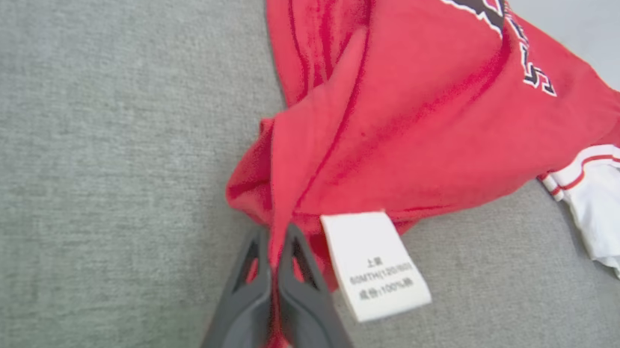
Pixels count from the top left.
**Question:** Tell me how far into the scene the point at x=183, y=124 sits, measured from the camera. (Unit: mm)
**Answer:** Approx. 132 millimeters.

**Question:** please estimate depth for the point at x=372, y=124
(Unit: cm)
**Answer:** Approx. 14.2 centimeters.

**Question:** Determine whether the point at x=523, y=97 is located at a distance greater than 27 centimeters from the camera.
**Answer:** No.

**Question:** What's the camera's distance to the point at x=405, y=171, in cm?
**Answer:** Approx. 15.0 centimeters.

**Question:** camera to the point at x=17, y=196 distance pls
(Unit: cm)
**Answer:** Approx. 9.5 centimeters.

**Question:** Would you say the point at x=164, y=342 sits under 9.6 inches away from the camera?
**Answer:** Yes.

